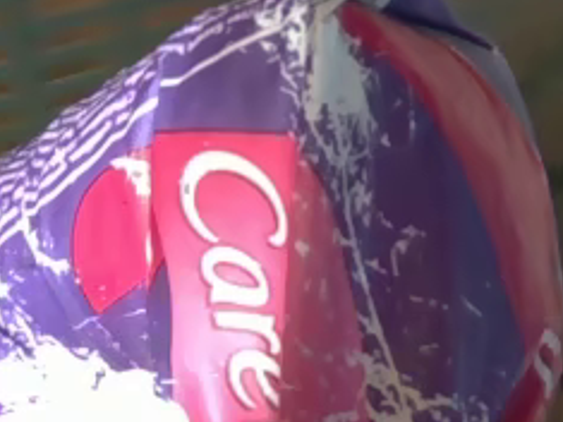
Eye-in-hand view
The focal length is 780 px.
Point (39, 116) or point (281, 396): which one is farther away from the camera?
point (39, 116)
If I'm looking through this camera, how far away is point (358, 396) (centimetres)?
about 7.1 centimetres
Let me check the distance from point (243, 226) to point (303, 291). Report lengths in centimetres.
about 0.8 centimetres
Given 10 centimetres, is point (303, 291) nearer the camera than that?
yes
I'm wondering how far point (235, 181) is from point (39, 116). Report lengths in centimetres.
about 25.2 centimetres
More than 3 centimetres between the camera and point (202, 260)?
yes
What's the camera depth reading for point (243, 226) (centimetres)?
about 7.2 centimetres
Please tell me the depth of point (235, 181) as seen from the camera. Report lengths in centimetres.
about 7.2 centimetres
